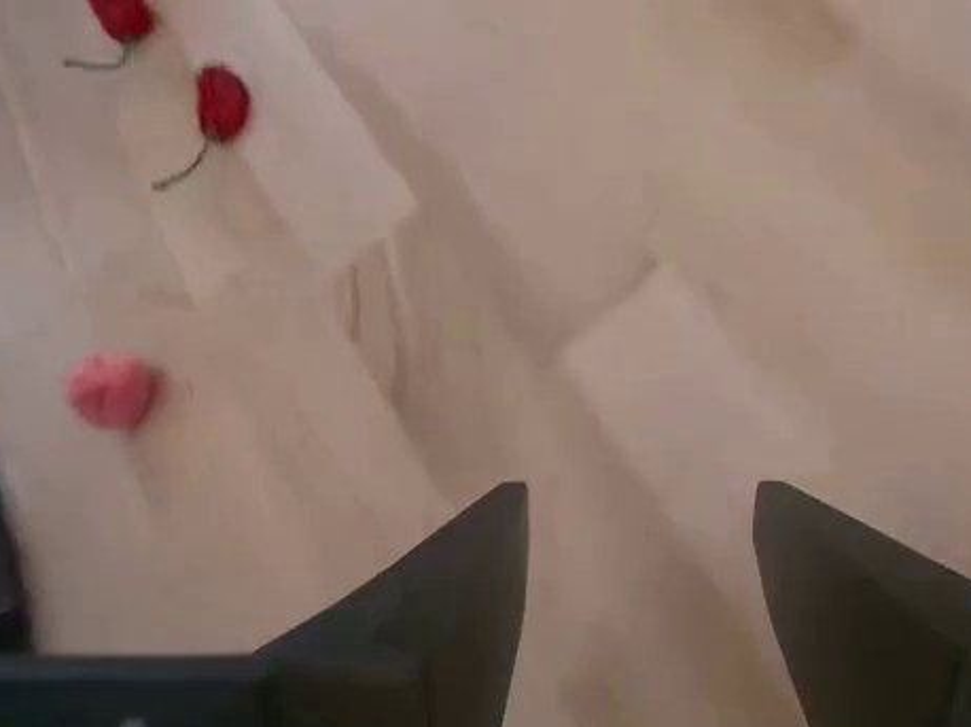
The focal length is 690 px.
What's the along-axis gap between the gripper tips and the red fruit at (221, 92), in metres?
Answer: 0.205
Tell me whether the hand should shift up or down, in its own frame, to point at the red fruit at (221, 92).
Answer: up
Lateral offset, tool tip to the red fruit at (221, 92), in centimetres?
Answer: 15.9 left
